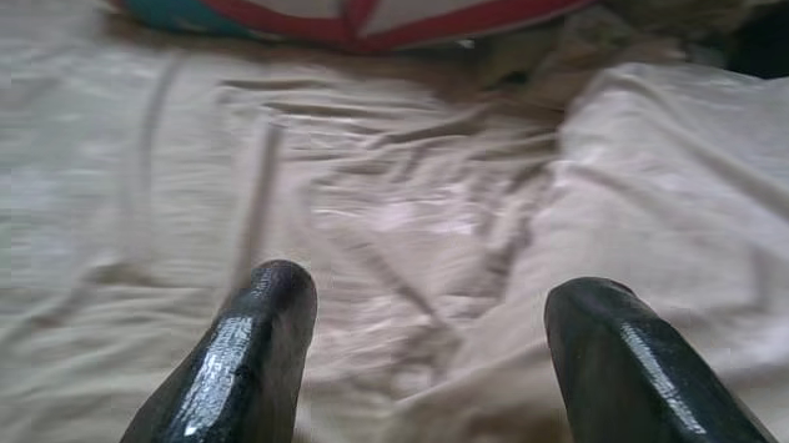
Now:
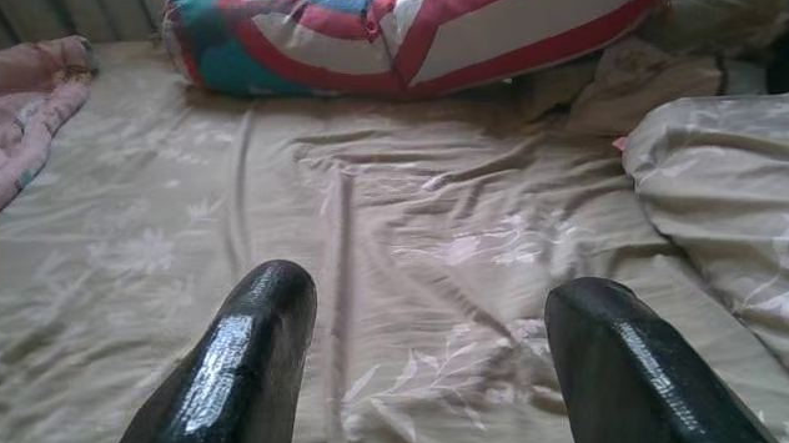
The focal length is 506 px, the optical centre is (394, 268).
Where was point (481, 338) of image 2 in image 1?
[400, 314]
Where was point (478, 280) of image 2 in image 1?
[407, 249]
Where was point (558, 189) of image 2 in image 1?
[506, 158]
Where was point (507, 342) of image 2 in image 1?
[429, 320]
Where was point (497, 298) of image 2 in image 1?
[425, 271]
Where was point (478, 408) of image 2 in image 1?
[385, 394]
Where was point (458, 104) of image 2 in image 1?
[410, 62]
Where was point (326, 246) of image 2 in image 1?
[239, 200]
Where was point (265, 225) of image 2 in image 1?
[172, 171]
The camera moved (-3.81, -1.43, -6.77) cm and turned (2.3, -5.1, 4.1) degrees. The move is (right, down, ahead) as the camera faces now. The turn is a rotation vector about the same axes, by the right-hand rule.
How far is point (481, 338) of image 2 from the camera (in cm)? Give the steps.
In image 1: (400, 314)
Lens distortion: small
Corrected for the turn = (400, 314) rotated by (-2.3, 5.1, -4.1) degrees = (449, 333)
Disparity in x = 449 - 481 = -32 px
Pixels from centre = 449 - 394 = 55 px
Depth = (focal length · move right - pixels from centre · move ahead) / disparity = (506 · (-3.81) - 55 · (-6.77)) / (-32) = (-1927.86 - (-372.35)) / (-32) = -1555.51 / (-32) = 48.6 cm
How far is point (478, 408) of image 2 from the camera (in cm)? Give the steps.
In image 1: (385, 394)
Lens distortion: small
Corrected for the turn = (385, 394) rotated by (-2.3, 5.1, -4.1) degrees = (440, 415)
Disparity in x = 440 - 478 = -38 px
Pixels from centre = 440 - 394 = 46 px
Depth = (focal length · move right - pixels from centre · move ahead) / disparity = (506 · (-3.81) - 46 · (-6.77)) / (-38) = (-1927.86 - (-311.42)) / (-38) = -1616.44 / (-38) = 42.5 cm
